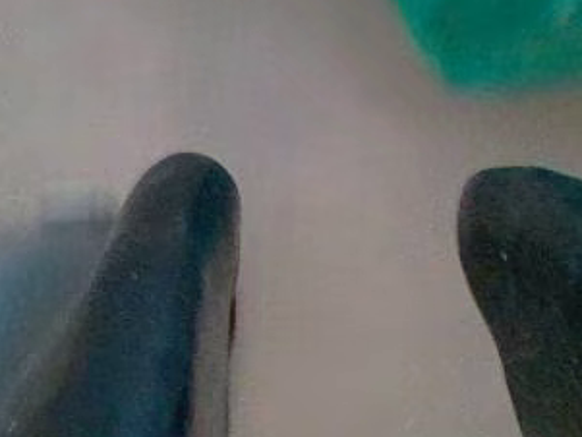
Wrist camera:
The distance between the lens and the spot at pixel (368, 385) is 24.2 inches.
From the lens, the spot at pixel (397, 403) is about 24.1 inches away.
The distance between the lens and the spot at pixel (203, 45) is 25.0 inches.
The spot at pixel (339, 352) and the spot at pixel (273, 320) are 2.3 inches apart.
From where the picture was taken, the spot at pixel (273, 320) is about 24.5 inches away.
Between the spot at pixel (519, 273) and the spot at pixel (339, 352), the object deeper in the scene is the spot at pixel (339, 352).
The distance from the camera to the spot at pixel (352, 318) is 24.3 inches.
